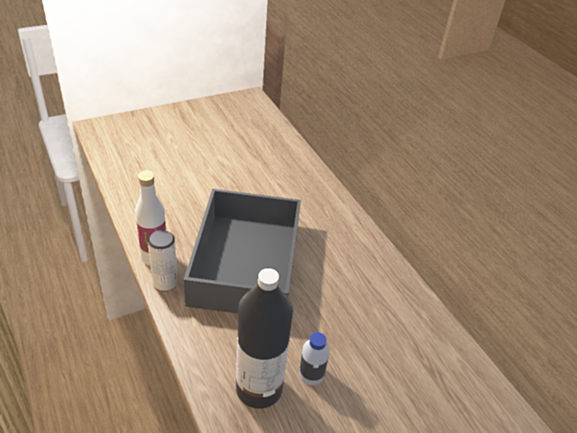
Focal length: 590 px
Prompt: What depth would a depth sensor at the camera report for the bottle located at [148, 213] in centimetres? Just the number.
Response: 120

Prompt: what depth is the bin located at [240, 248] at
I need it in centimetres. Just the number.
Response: 136

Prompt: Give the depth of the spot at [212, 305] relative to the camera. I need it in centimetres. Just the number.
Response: 122

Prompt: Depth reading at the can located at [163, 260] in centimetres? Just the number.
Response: 119

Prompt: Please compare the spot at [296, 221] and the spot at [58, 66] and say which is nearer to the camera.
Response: spot at [296, 221]

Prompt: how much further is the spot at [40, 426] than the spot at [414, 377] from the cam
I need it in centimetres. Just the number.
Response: 81

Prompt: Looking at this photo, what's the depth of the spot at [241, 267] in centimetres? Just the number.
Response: 132

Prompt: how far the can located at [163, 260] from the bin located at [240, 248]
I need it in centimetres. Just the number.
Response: 22

